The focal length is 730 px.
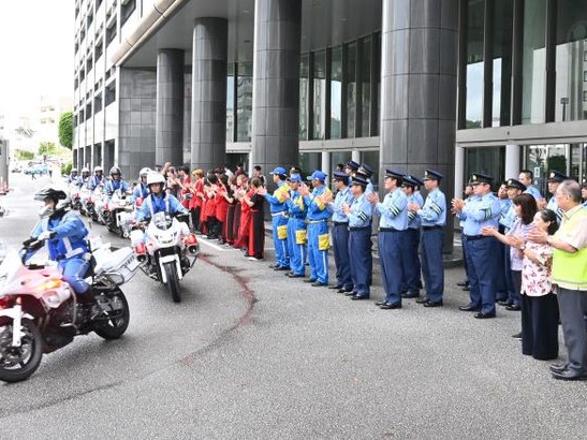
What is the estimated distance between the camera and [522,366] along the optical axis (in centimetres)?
700

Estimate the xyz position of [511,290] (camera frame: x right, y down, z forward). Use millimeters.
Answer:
(3028, 977, 10179)

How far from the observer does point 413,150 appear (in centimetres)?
1425

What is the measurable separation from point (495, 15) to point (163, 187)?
42.1ft

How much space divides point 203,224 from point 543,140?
29.5ft

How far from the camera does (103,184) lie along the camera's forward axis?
22.6 m

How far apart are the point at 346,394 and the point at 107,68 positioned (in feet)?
161

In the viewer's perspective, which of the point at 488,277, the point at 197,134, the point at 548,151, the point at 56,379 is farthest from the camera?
the point at 197,134

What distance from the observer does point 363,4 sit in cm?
2332

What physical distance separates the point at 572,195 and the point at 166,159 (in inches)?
1194

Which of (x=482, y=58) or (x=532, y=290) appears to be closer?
(x=532, y=290)

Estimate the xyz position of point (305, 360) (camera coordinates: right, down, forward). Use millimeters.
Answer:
(115, 1371, 7139)

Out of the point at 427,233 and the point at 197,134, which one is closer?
the point at 427,233

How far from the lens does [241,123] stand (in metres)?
38.8

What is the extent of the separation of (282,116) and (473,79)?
559cm

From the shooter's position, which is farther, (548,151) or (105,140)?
(105,140)

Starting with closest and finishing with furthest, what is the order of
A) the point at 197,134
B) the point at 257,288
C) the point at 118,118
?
1. the point at 257,288
2. the point at 197,134
3. the point at 118,118

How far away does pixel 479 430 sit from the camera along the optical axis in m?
5.24

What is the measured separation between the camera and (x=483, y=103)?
2013 cm

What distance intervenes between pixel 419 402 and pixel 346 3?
1933 cm

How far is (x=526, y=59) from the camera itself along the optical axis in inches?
741

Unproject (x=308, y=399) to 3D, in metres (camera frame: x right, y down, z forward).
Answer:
(0.12, 1.46, 5.91)

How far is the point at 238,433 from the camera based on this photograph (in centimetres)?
518
